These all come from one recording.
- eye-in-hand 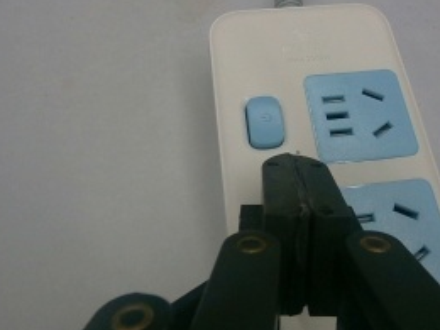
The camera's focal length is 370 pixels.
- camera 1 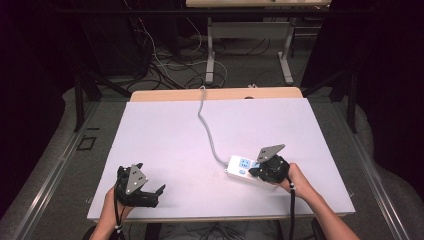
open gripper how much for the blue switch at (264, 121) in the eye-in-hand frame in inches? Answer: 0.5
